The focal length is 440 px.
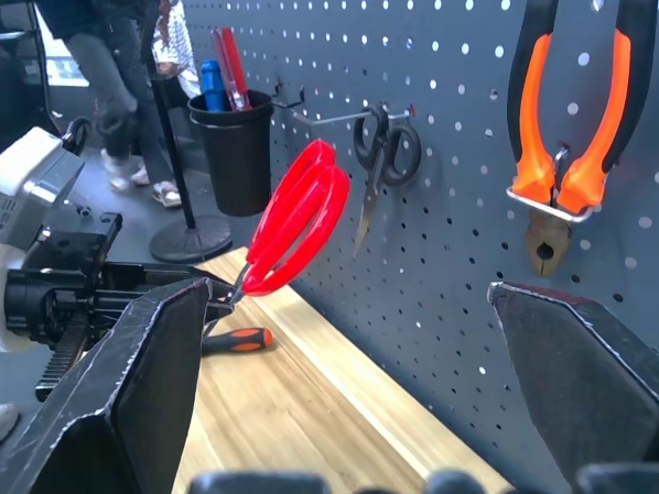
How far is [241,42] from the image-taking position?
484 mm

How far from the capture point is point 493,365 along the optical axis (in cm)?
33.7

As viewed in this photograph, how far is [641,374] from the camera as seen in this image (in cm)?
6.4

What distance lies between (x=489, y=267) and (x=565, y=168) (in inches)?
3.54

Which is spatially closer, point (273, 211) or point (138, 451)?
point (138, 451)

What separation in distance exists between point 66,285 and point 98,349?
0.637ft

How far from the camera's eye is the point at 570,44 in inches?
8.54

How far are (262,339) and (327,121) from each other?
0.26m

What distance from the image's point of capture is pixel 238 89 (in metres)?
0.42

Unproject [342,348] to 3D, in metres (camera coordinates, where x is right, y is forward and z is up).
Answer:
(0.015, 0.507, -0.118)

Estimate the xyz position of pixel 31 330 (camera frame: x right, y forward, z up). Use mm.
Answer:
(-164, 233, -46)

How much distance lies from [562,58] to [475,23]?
0.06 metres

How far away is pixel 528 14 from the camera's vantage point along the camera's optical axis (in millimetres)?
186

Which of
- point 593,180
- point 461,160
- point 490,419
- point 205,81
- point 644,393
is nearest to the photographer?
point 644,393

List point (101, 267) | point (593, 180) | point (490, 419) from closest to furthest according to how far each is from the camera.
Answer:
point (593, 180)
point (101, 267)
point (490, 419)

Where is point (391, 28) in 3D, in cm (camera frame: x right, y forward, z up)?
(4.4, 30.2, 15.4)

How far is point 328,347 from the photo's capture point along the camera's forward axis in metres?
0.51

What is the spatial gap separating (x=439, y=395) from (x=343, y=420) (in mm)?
96

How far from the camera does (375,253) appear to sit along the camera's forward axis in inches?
16.35

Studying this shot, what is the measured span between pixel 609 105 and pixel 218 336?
0.43 meters

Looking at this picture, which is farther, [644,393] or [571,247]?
[571,247]

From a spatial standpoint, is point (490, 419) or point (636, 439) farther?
point (490, 419)

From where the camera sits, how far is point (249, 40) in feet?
1.54
